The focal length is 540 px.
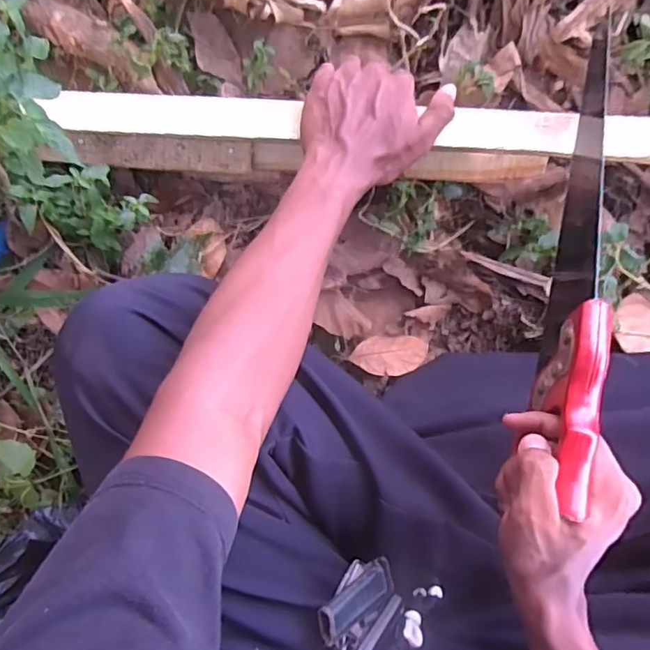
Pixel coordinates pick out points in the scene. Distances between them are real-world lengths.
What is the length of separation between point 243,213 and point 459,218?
0.694 ft

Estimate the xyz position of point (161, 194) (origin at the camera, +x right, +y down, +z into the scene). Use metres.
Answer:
(-0.169, -0.128, 0.550)

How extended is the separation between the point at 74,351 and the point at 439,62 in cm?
43.4

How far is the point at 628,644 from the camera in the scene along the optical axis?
375 mm

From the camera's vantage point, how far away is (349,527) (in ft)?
1.414

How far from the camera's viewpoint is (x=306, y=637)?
38.0 centimetres

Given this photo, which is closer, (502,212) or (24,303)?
(24,303)

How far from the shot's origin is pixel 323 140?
0.454m

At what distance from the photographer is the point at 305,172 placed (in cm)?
43.4

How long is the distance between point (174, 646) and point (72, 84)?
1.687ft

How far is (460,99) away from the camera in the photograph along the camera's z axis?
55.5 centimetres

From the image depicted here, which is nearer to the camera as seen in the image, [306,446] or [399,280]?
[306,446]

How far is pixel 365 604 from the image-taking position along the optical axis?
0.393 m

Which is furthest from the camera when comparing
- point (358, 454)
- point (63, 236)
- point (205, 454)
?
point (63, 236)

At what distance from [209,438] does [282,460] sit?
0.121m

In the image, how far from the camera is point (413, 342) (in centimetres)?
55.9

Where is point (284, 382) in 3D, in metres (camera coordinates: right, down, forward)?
(-0.028, 0.039, 0.344)

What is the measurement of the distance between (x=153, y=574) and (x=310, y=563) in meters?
0.208

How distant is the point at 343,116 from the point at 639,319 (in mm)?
329

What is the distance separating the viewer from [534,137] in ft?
1.657

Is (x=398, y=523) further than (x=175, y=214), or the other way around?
(x=175, y=214)

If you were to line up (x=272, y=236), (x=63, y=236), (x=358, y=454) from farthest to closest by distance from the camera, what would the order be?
(x=63, y=236) > (x=358, y=454) > (x=272, y=236)

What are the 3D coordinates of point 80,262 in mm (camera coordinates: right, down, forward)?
(-239, -59, 508)
